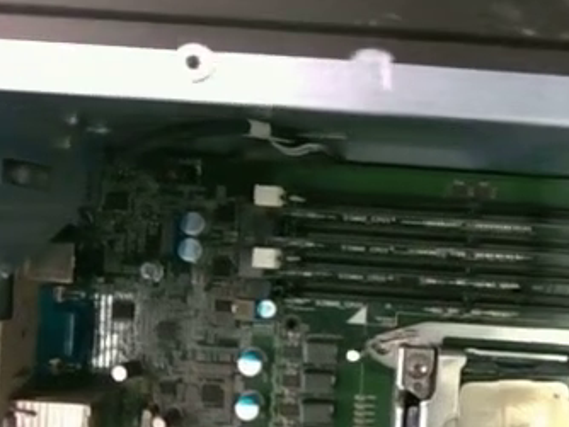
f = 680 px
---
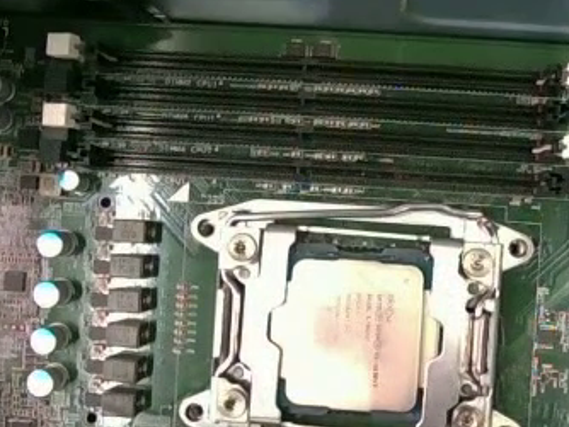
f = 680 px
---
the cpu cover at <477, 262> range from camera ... 19.1 centimetres
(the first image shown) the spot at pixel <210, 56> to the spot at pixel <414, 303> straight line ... 16.0 centimetres
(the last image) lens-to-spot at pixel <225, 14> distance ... 21.0 centimetres
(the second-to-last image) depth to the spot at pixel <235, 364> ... 23.7 centimetres
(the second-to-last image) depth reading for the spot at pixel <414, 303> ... 23.0 centimetres
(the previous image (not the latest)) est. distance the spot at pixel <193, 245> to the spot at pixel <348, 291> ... 5.5 centimetres
